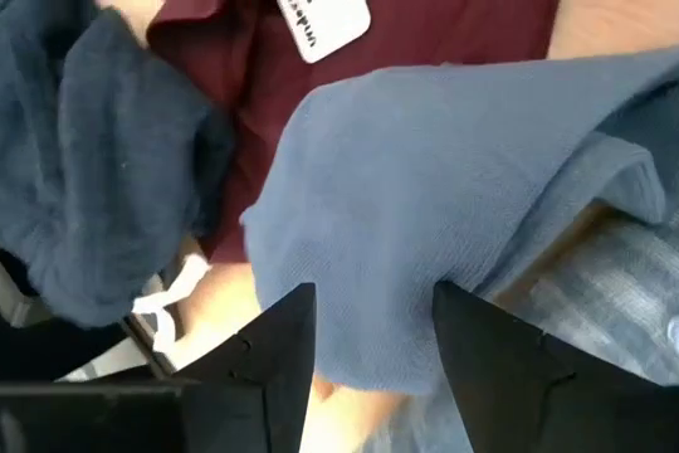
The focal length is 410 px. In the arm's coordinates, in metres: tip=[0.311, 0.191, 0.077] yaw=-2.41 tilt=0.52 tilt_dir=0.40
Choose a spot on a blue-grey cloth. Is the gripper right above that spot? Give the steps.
Blue-grey cloth: at (445, 162)
Spot straight below the gripper: (383, 289)
Offset right in the image ≈ 0.014 m
Offset up in the image ≈ 0.035 m
Image right, in the arm's axes = (cos(yaw), sin(yaw)) = (cos(-2.41), sin(-2.41)) = (-0.744, -0.668)
Image up, in the arm's axes = (-sin(yaw), cos(yaw)) = (0.668, -0.744)
Move = offset right × image right + offset up × image up = 0.014 × (-0.744, -0.668) + 0.035 × (0.668, -0.744) = (0.013, -0.035) m
Target = tip + move = (0.311, 0.191) + (0.013, -0.035) = (0.324, 0.156) m
Distance to move = √(0.013² + (-0.035)²) = 0.037 m
Lined up (within 0.02 m)? 0.037 ≥ 0.02, so no
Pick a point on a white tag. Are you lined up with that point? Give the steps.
White tag: at (327, 23)
Spot straight below the gripper: (383, 289)
Offset right in the image ≈ -0.049 m
Offset up in the image ≈ 0.089 m
Image right, in the arm's axes = (cos(yaw), sin(yaw)) = (cos(-2.41), sin(-2.41)) = (-0.744, -0.668)
Image up, in the arm's axes = (-sin(yaw), cos(yaw)) = (0.668, -0.744)
Move = offset right × image right + offset up × image up = -0.049 × (-0.744, -0.668) + 0.089 × (0.668, -0.744) = (0.096, -0.033) m
Target = tip + move = (0.311, 0.191) + (0.096, -0.033) = (0.407, 0.158) m
Distance to move = √(0.096² + (-0.033)²) = 0.102 m
Lined up (within 0.02 m)? 0.102 ≥ 0.02, so no
